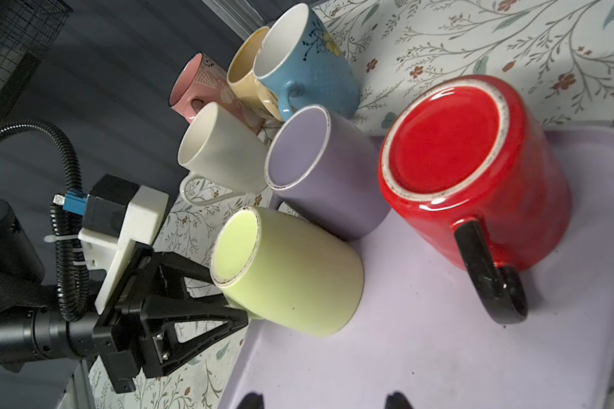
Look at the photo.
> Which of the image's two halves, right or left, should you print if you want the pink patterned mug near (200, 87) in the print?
left
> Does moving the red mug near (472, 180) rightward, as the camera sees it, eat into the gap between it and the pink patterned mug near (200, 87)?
no
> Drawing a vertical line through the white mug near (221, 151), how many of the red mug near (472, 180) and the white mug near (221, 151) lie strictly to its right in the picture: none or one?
one
